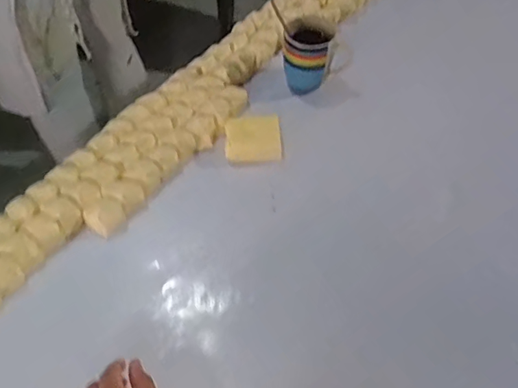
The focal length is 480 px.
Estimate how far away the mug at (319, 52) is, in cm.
80.5
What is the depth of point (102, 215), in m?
0.667
